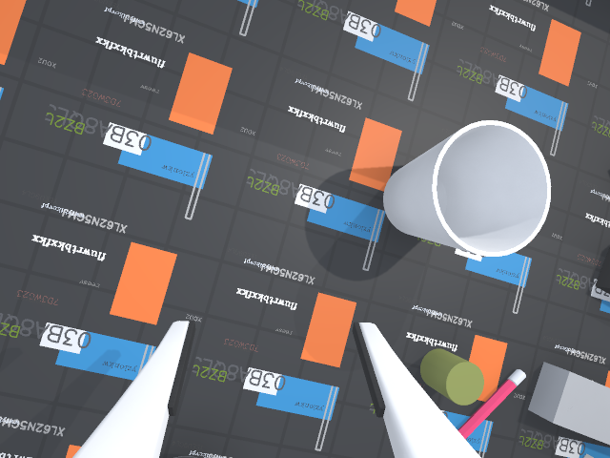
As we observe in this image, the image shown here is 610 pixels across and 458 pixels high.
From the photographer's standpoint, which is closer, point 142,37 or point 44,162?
point 44,162

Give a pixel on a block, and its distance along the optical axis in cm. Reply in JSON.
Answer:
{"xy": [595, 410], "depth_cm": 35.5}

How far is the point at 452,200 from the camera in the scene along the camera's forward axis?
335 millimetres

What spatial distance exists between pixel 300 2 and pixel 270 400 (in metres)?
0.33

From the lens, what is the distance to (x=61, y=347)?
0.25 m

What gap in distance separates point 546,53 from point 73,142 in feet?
1.40

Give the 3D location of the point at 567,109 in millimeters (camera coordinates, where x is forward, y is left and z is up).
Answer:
(382, -248, 114)

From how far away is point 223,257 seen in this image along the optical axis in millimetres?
288

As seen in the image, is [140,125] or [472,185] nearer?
[140,125]

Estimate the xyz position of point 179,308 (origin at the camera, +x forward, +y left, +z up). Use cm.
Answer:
(27.8, 9.7, -6.1)

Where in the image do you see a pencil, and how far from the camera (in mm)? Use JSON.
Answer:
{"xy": [492, 403], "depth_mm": 347}

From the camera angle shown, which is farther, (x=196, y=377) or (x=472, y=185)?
(x=472, y=185)

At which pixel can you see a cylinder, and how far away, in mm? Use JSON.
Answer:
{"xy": [452, 376], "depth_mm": 304}

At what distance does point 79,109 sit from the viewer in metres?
0.26

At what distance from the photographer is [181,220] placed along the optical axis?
27.9 cm

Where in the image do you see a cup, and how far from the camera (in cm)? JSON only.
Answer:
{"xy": [474, 191], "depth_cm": 31.5}

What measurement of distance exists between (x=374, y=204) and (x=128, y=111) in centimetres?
21.0

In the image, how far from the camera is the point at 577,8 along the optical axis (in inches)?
15.23

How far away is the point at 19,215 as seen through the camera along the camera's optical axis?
9.74 inches

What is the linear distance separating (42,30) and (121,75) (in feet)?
0.20

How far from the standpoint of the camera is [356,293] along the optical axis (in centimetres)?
32.0
